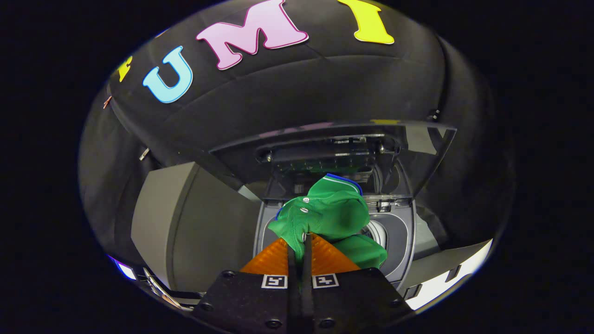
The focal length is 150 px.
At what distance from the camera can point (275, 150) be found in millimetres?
206

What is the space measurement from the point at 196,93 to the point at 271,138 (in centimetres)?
61.6

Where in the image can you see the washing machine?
(403,232)

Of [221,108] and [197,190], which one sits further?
[221,108]

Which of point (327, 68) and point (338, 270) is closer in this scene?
point (338, 270)

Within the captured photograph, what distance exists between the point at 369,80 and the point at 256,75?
0.427m

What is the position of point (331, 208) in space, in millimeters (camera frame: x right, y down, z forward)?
(31, 46, 148)

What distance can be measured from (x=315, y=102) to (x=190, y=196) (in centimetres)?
55.3

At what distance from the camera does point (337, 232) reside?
13.6 cm

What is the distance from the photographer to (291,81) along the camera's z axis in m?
0.465

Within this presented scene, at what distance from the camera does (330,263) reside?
82mm

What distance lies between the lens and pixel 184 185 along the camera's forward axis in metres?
0.211

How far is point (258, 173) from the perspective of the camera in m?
0.266

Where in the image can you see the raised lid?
(427, 153)

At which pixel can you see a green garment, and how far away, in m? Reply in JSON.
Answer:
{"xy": [334, 213], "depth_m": 0.145}

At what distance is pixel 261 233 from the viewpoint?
0.369 m

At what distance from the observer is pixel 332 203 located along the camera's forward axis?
0.493ft

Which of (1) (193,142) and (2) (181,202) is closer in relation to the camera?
(2) (181,202)

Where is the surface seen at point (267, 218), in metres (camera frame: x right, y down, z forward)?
(-0.092, 0.155, 0.384)

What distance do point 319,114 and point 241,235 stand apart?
1.899ft
